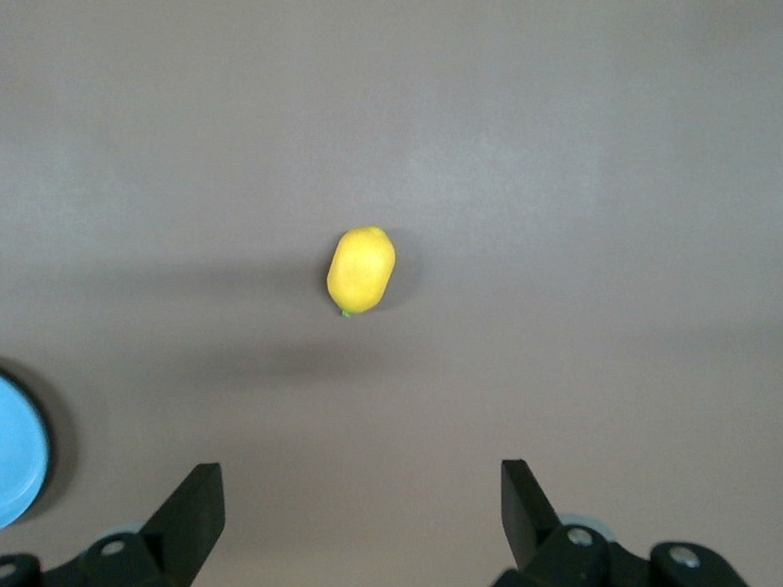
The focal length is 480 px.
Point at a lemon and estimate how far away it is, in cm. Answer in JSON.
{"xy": [362, 263], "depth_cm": 44.2}
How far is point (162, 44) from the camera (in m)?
0.464
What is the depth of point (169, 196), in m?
0.487
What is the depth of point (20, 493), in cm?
52.6
